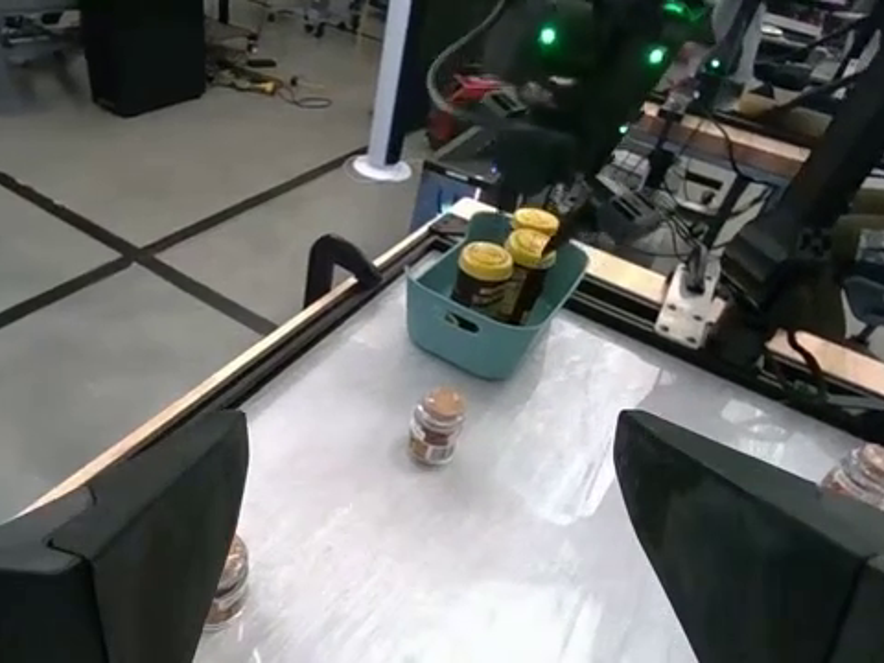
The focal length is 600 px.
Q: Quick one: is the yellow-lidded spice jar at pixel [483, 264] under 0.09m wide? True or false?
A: true
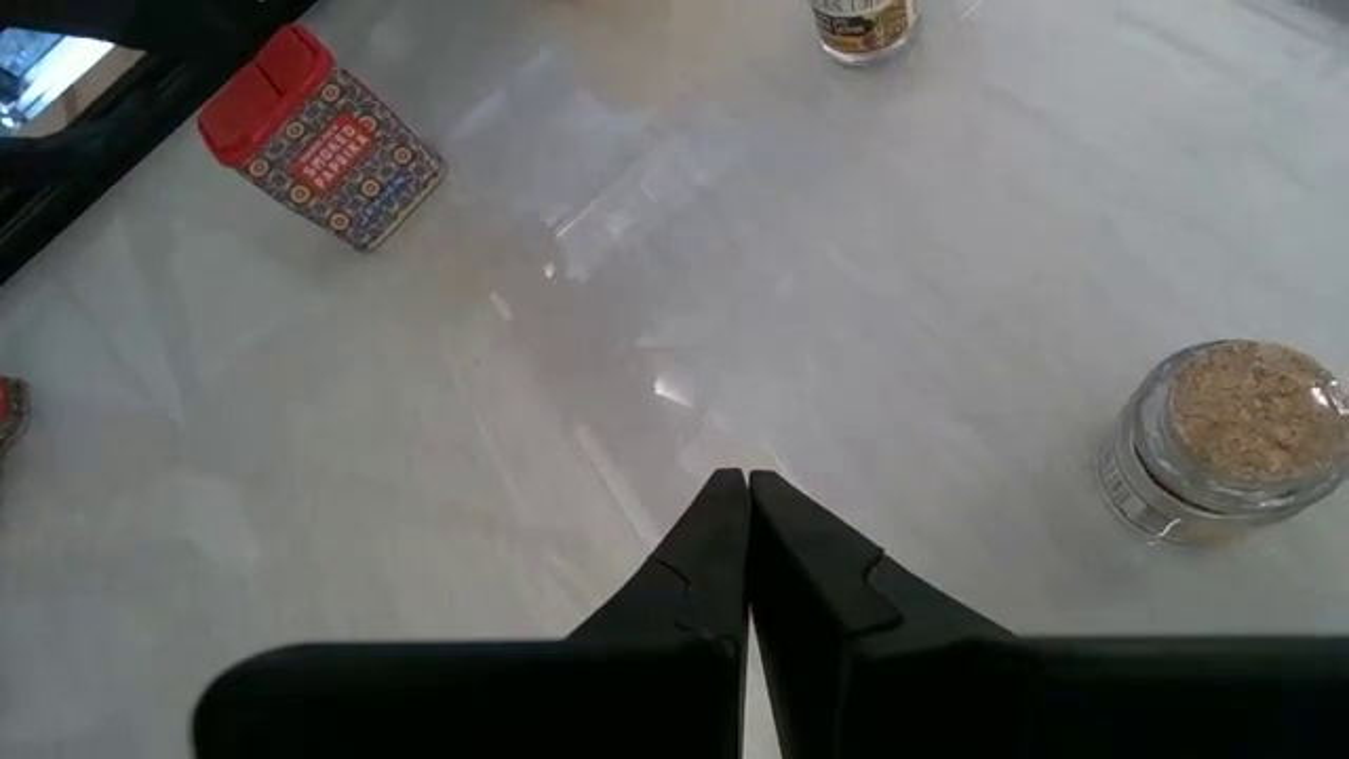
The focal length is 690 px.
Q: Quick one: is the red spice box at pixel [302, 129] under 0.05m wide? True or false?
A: false
